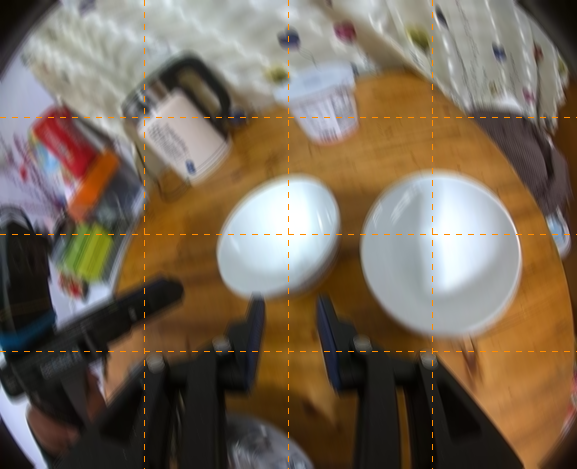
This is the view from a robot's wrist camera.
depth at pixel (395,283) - 12.7cm.
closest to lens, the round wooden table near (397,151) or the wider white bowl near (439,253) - The wider white bowl.
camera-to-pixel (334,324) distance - 9.3cm.
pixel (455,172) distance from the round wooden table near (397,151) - 7.9cm.
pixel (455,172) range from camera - 18.2cm.
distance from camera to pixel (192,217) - 36.8cm.
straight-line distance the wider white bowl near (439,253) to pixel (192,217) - 37.0cm.
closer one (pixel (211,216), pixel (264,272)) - Pixel (264,272).
